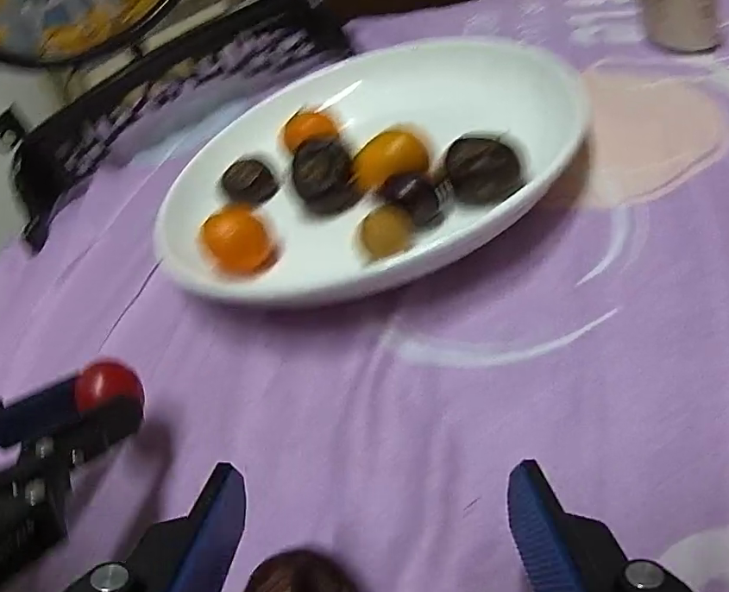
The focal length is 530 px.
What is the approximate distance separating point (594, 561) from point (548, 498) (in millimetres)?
22

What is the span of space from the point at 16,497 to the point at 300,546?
92 mm

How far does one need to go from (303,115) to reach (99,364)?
0.20 metres

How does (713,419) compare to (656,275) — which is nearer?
(713,419)

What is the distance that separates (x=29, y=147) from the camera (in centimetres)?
48.0

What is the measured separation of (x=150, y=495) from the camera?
0.683 ft

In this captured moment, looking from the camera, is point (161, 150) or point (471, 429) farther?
point (161, 150)

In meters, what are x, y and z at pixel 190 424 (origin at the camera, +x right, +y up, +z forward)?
(-0.080, -0.058, 0.229)

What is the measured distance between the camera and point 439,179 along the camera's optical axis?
0.833 feet

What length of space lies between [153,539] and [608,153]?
271mm

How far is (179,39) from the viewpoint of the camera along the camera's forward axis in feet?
1.48

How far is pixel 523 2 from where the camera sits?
1.523 ft

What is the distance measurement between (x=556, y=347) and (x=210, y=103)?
0.45 metres

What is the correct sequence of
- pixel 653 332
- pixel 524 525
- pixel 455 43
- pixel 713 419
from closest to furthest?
pixel 524 525
pixel 713 419
pixel 653 332
pixel 455 43

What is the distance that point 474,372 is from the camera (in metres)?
0.20

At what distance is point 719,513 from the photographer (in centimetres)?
12.3

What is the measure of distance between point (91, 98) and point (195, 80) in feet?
0.37

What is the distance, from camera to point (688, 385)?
15.7 centimetres

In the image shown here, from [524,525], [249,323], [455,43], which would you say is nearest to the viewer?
[524,525]

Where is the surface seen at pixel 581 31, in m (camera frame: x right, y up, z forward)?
(0.180, 0.228, 0.384)

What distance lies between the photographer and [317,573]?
0.470 feet

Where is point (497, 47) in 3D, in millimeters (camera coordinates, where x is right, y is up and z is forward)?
(87, 168, 321)
